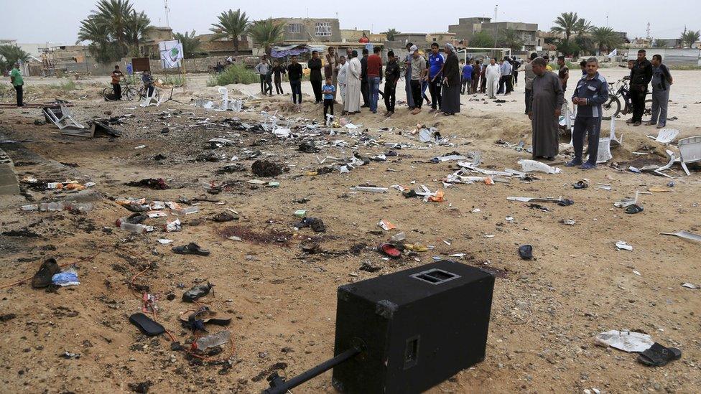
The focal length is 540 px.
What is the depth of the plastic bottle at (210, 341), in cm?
322.5
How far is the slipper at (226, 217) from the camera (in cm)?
576.2
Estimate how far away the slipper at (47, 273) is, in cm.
355.7
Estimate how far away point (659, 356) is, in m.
3.252
